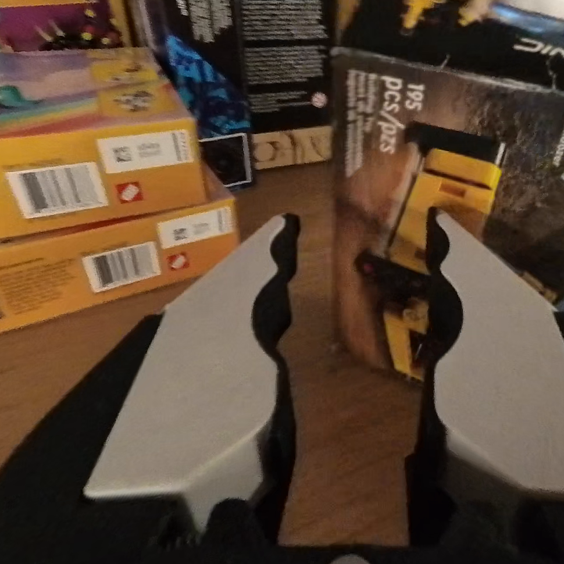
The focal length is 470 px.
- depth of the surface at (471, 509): 58 millimetres
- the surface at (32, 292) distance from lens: 247 millimetres
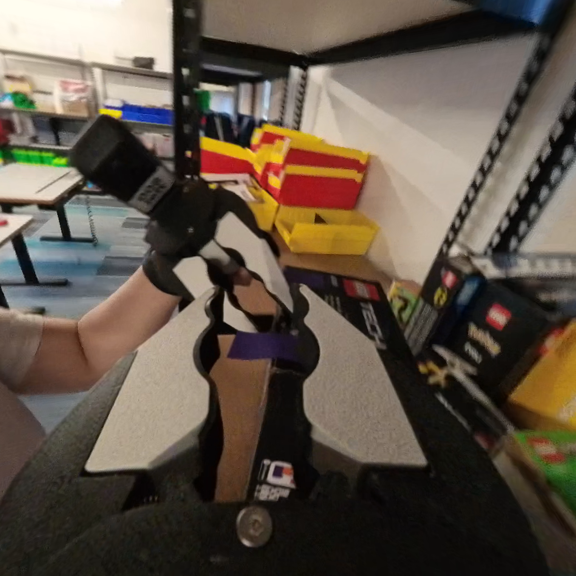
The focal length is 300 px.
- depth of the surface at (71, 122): 4625 millimetres
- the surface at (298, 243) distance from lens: 999 millimetres
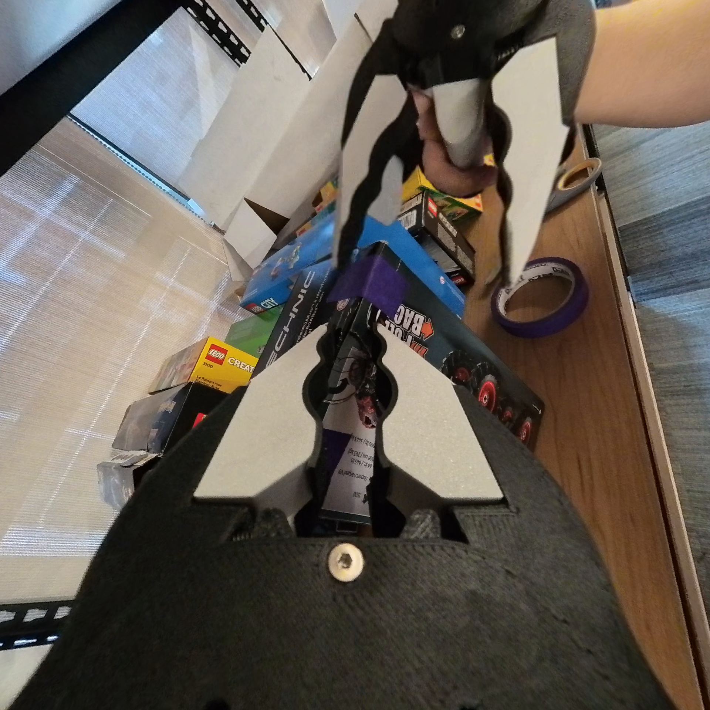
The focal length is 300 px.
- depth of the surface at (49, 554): 408 millimetres
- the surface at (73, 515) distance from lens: 433 millimetres
